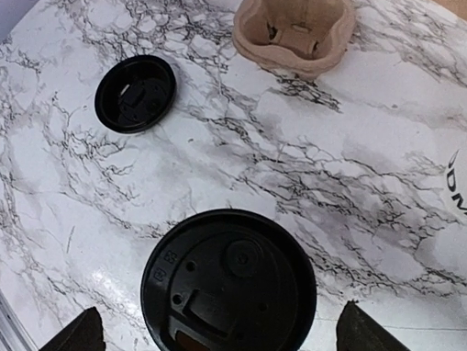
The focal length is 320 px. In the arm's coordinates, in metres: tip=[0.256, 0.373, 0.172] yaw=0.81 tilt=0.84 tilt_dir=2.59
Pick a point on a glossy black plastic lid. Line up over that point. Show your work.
Glossy black plastic lid: pixel (229, 287)
Going straight down, the gripper lands at: (240, 315)
Gap right in the picture ≈ -0.005 m
Gap up in the picture ≈ 0.013 m
Picture right, in the arm's axes = (cos(yaw), sin(yaw)) = (cos(0.81), sin(0.81)) = (0.689, 0.724)
Picture up, in the arm's axes = (-sin(yaw), cos(yaw)) = (-0.724, 0.689)
Move = gap right * picture right + gap up * picture up = -0.005 * (0.689, 0.724) + 0.013 * (-0.724, 0.689) = (-0.013, 0.005) m
Goal = tip + move = (0.256, 0.373) + (-0.013, 0.005) = (0.243, 0.378) m
Distance to move = sqrt((-0.013)^2 + 0.005^2) = 0.014 m
Lined up already (within 0.02 m)? 0.014 < 0.02, so yes
